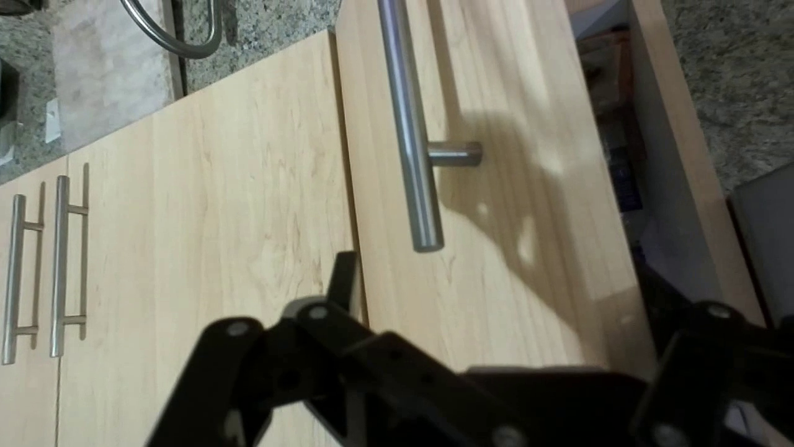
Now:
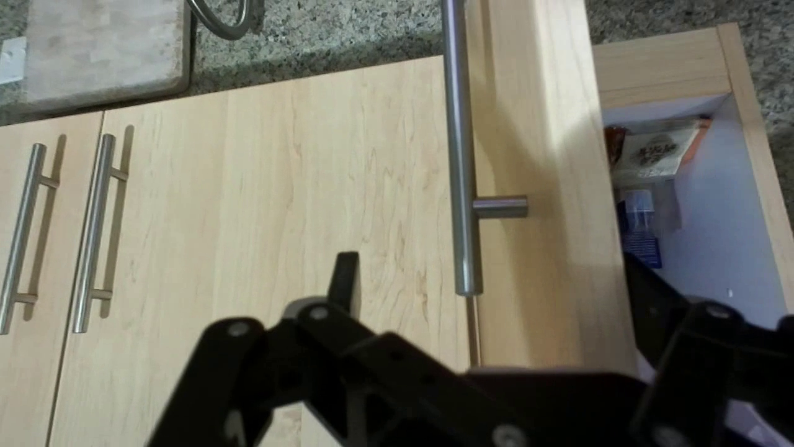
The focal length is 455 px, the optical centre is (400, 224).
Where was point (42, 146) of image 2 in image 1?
[21, 196]
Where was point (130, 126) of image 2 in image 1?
[86, 164]
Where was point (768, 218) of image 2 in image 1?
[678, 138]
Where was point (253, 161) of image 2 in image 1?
[175, 176]
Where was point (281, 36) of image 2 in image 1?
[254, 41]
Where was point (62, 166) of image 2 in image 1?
[45, 210]
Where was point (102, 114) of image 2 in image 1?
[66, 157]
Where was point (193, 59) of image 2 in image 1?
[185, 83]
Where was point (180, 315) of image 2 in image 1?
[134, 330]
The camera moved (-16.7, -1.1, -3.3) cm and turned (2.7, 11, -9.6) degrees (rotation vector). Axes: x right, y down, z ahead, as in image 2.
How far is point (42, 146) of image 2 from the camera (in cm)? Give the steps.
Same point in image 1: (21, 196)
Lens distortion: small
Without the rotation = (21, 196) rotated by (-2.7, -11, 9.6) degrees = (-143, 130)
Disparity in x = -143 − 42 = -185 px
Pixels from centre = -143 − 400 = -543 px
Depth = (focal length × move right − pixels from centre × move ahead) ÷ disparity = (455 × (-16.7) − (-543) × (-3.3)) ÷ (-185) = (-7598.5 − 1791.9) ÷ (-185) = -9390.4 ÷ (-185) = 50.8 cm
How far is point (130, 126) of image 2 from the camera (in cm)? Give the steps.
Same point in image 1: (86, 164)
Lens distortion: small
Without the rotation = (86, 164) rotated by (-2.7, -11, 9.6) degrees = (-44, 109)
Disparity in x = -44 − 130 = -174 px
Pixels from centre = -44 − 400 = -444 px
Depth = (focal length × move right − pixels from centre × move ahead) ÷ disparity = (455 × (-16.7) − (-444) × (-3.3)) ÷ (-174) = (-7598.5 − 1465.2) ÷ (-174) = -9063.7 ÷ (-174) = 52.1 cm
